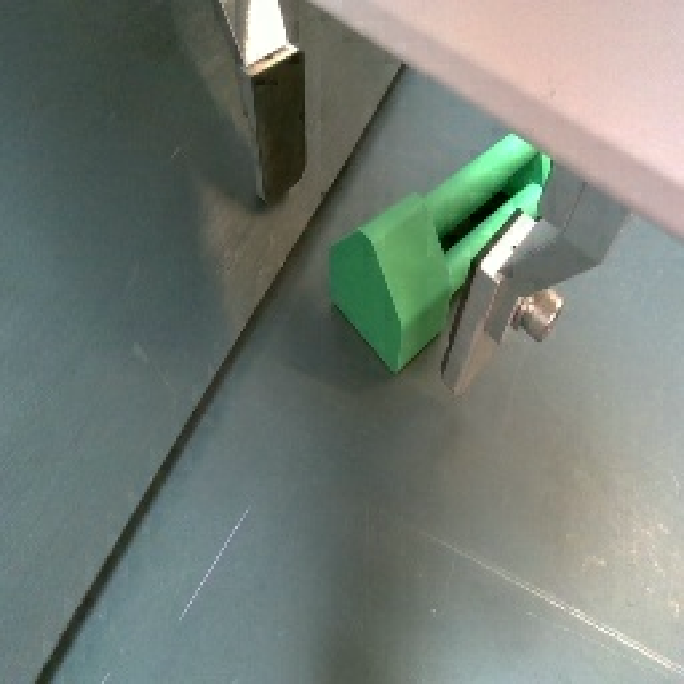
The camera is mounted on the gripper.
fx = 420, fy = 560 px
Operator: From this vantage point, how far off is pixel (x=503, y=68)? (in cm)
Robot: Roughly 6.4 cm from the viewpoint.
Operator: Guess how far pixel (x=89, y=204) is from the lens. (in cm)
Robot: Close to 12.7 cm.
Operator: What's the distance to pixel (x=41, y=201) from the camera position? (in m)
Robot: Close to 0.119 m.
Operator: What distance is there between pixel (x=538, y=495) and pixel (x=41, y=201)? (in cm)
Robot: ~16.3 cm
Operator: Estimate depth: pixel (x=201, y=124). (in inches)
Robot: Depth: 6.1 in.
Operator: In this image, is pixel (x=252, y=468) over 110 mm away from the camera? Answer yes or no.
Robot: yes
